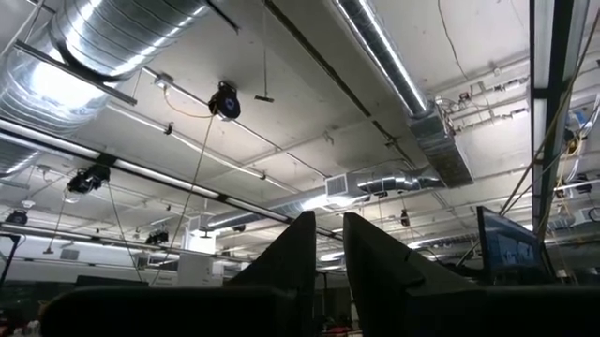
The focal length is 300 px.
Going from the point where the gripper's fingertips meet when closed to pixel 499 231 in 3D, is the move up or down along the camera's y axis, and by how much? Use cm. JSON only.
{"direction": "down", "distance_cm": 15.3}

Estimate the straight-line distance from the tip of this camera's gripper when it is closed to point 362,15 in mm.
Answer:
1639

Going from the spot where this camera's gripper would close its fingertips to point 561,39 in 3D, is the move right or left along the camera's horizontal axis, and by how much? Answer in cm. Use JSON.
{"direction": "right", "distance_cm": 117.0}

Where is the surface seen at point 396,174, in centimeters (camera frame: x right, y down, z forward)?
(100.0, 3.3, 325.5)

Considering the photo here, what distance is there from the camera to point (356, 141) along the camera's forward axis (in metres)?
2.98

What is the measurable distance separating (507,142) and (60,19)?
11.706 ft

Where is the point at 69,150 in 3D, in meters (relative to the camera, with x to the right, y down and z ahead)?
(-1.757, -0.160, 2.267)

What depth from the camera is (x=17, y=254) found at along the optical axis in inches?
161.40

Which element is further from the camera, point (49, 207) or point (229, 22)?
point (49, 207)

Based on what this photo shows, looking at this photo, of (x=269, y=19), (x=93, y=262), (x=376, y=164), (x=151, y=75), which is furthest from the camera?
(x=93, y=262)

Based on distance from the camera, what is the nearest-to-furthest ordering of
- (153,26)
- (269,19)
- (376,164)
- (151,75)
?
(153,26), (269,19), (151,75), (376,164)

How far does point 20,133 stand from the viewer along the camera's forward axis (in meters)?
2.05

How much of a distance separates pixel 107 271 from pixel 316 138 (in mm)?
4048

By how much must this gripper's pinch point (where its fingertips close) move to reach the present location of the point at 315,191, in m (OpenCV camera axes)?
(0.146, 0.227, 3.634)

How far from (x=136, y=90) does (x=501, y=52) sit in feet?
8.74

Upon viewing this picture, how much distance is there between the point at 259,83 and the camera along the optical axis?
7.568 ft

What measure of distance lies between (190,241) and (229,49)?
139.09 inches

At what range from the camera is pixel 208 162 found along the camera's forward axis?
320.6 cm

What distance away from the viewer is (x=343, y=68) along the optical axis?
7.211 feet

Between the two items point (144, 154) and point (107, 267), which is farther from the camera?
point (107, 267)

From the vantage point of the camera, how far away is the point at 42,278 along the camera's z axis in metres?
4.14

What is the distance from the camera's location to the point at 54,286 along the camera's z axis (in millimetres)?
4184

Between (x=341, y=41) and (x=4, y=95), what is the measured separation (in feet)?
7.21

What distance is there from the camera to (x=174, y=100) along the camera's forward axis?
2428mm

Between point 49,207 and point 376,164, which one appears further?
point 49,207

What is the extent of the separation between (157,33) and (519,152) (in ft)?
11.10

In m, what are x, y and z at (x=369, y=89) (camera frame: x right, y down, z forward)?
(0.527, -0.646, 2.385)
